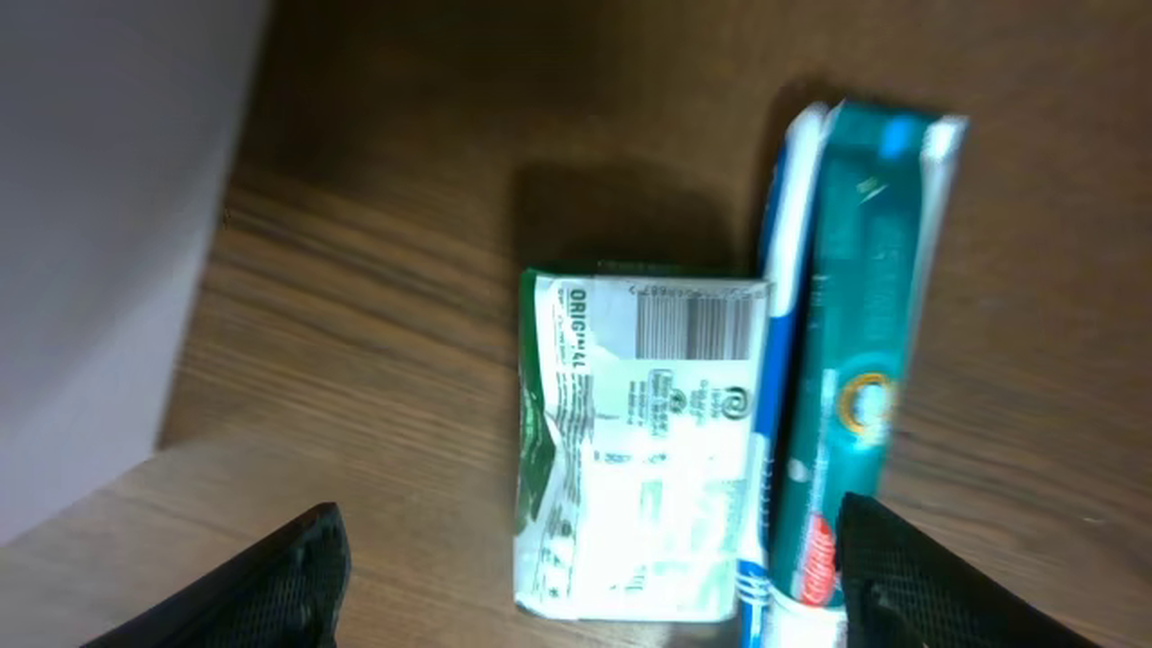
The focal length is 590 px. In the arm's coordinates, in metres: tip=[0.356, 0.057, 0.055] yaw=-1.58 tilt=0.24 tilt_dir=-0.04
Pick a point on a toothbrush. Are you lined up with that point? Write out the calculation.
Toothbrush: pixel (789, 204)
Spot straight below the gripper: (569, 446)
Error right in the image ≈ 0.053 m
Error up in the image ≈ 0.053 m
Image right, in the arm's axes = (cos(yaw), sin(yaw)) = (cos(-1.58), sin(-1.58)) = (-0.009, -1.000)
Image up, in the arm's axes = (-sin(yaw), cos(yaw)) = (1.000, -0.009)
Move = error right * image right + error up * image up = 0.053 * (-0.009, -1.000) + 0.053 * (1.000, -0.009) = (0.053, -0.053) m
Target = tip + move = (0.356, 0.057) + (0.053, -0.053) = (0.409, 0.004) m
Distance to move = sqrt(0.053^2 + (-0.053)^2) = 0.075 m
Lined up (within 0.02 m)? 0.075 >= 0.02, so no
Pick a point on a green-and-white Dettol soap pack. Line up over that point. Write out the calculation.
Green-and-white Dettol soap pack: pixel (641, 344)
Spot straight below the gripper: (569, 446)
Error right in the image ≈ 0.016 m
Error up in the image ≈ 0.024 m
Image right, in the arm's axes = (cos(yaw), sin(yaw)) = (cos(-1.58), sin(-1.58)) = (-0.009, -1.000)
Image up, in the arm's axes = (-sin(yaw), cos(yaw)) = (1.000, -0.009)
Move = error right * image right + error up * image up = 0.016 * (-0.009, -1.000) + 0.024 * (1.000, -0.009) = (0.024, -0.016) m
Target = tip + move = (0.356, 0.057) + (0.024, -0.016) = (0.380, 0.041) m
Distance to move = sqrt(0.024^2 + (-0.016)^2) = 0.029 m
Lined up before the move (within 0.02 m)? 0.029 >= 0.02, so no
